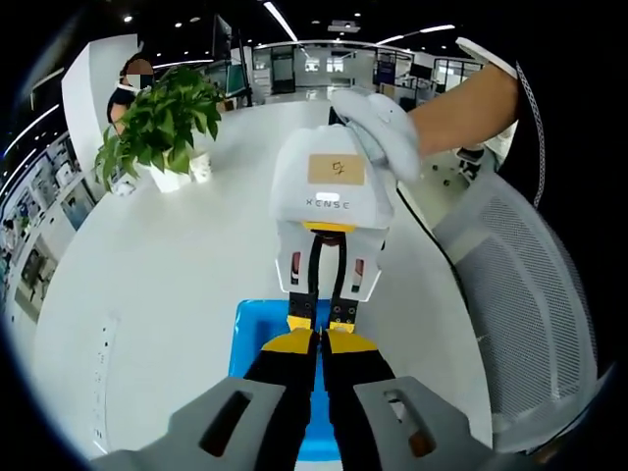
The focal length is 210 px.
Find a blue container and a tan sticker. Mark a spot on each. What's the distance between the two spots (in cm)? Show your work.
Blue container: pixel (260, 319), depth ≈ 23.0 cm
Tan sticker: pixel (330, 169), depth ≈ 9.0 cm
Gap in the image plane ≈ 15.1 cm
Depth gap = 23.0 - 9.0 = 14.0 cm
Total distance = √(gap in the image plane² + depth gap²) = √(15.1² + 14.0²) = 20.6 cm
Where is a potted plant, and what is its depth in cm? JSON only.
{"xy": [167, 112], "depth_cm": 28.1}
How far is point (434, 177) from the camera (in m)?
1.957
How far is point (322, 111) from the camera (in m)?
1.044
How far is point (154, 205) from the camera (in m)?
0.435
